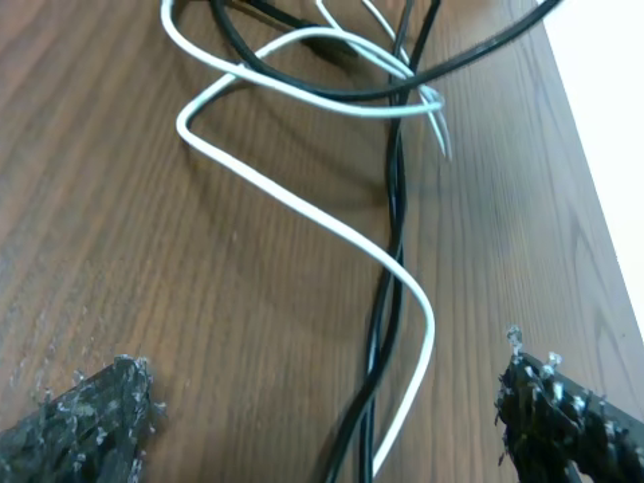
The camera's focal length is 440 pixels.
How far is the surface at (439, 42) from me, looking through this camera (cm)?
About 33.5 cm.

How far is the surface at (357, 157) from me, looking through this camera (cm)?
About 21.2 cm.

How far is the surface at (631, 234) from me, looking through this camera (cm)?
About 45.7 cm.

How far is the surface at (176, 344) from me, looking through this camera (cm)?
About 12.3 cm.

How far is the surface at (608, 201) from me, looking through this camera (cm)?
About 48.5 cm.

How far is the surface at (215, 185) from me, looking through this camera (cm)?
About 15.1 cm.

